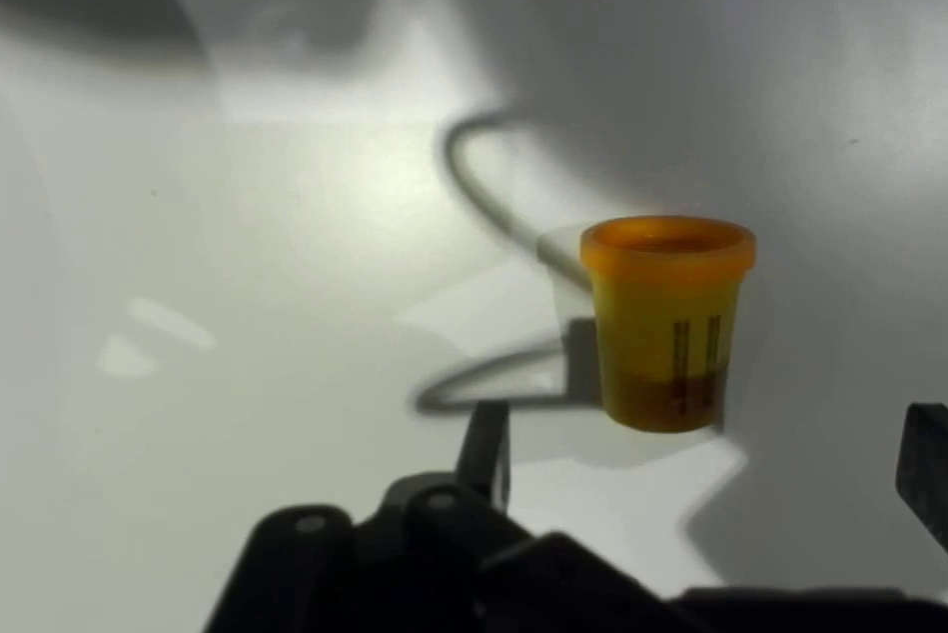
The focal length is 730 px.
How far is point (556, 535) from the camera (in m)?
0.10
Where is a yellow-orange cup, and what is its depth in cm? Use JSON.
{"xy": [666, 261], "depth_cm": 20.0}
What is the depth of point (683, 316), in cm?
20.6
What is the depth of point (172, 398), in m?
0.26
